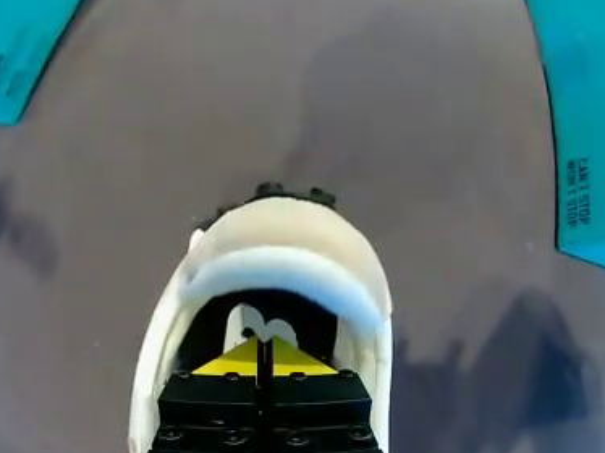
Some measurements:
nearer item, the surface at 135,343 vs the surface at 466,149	the surface at 135,343
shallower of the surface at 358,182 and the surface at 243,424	the surface at 243,424
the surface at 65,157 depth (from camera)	18 cm
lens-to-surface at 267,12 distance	21 cm
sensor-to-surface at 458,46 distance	22 cm
